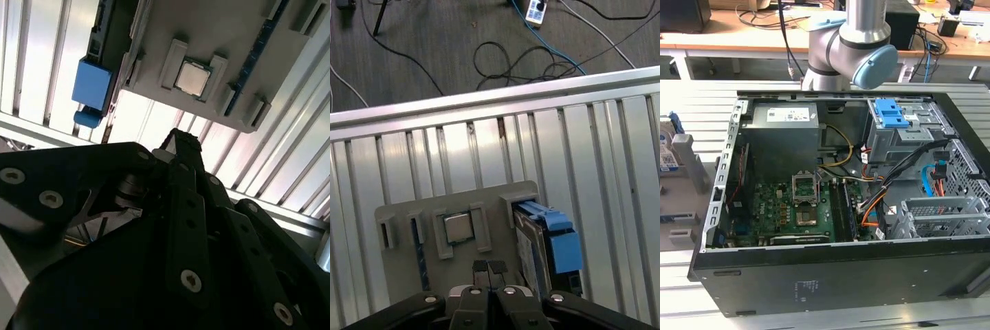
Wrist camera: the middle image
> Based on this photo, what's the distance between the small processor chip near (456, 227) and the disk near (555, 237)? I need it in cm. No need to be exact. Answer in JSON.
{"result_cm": 16}
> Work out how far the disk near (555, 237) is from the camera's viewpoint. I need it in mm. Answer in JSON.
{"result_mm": 192}
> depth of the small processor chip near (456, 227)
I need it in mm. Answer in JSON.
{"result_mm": 332}
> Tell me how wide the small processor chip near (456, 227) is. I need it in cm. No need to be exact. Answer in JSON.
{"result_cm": 3}
